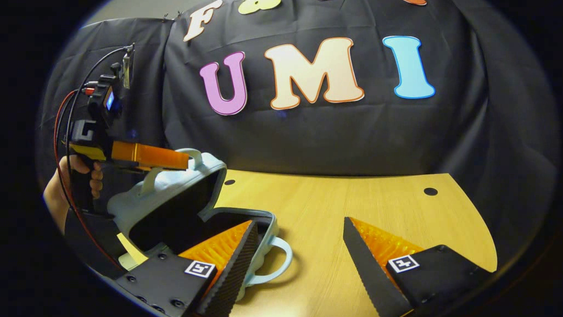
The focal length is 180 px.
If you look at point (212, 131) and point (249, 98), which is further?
point (212, 131)

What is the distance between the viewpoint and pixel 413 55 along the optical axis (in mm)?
431

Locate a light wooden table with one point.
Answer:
(386,209)

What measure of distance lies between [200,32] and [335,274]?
1.298 metres

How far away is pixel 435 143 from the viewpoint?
0.528 meters

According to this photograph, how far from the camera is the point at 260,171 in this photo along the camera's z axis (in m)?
0.864

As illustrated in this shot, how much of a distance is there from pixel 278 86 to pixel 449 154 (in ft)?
2.739

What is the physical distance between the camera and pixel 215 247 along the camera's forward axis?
106 mm

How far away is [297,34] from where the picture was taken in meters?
0.561

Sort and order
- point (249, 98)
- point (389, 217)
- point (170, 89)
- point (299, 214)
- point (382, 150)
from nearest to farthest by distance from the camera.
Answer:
point (389, 217)
point (299, 214)
point (382, 150)
point (249, 98)
point (170, 89)

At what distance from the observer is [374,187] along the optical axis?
603 mm

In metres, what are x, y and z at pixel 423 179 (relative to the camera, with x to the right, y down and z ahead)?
(0.587, 0.115, 0.559)

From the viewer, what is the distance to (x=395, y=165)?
0.630m

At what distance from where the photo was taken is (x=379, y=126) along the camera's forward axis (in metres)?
0.596

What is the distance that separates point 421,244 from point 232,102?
0.911 m

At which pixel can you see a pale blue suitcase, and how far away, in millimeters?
(267, 233), 381 millimeters

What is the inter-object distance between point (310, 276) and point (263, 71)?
0.808 m

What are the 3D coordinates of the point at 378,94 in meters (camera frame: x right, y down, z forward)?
(0.364, -0.272, 0.555)

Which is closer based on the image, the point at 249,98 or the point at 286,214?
the point at 286,214
